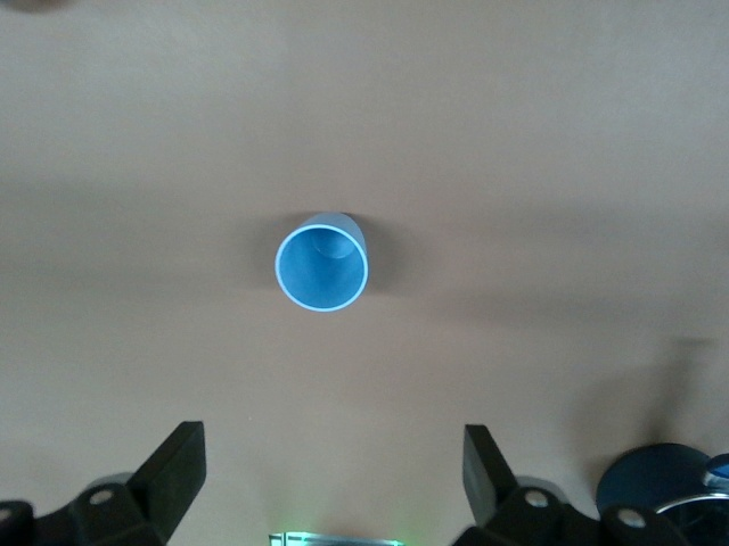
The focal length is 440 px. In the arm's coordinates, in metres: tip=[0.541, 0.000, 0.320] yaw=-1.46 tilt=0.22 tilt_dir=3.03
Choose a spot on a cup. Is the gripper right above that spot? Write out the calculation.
Cup: at (322, 267)
Going straight down, the gripper lands at: (364, 259)
Offset right in the image ≈ -0.047 m
Offset up in the image ≈ -0.031 m
Image right, in the arm's axes = (cos(yaw), sin(yaw)) = (cos(-1.46), sin(-1.46)) = (0.111, -0.994)
Image up, in the arm's axes = (-sin(yaw), cos(yaw)) = (0.994, 0.111)
Move = offset right * image right + offset up * image up = -0.047 * (0.111, -0.994) + (-0.031) * (0.994, 0.111) = (-0.036, 0.043) m
Goal = tip + move = (0.541, 0.000) + (-0.036, 0.043) = (0.505, 0.043) m
Distance to move = sqrt((-0.036)^2 + 0.043^2) = 0.056 m
Lined up (within 0.02 m)? 0.056 >= 0.02, so no
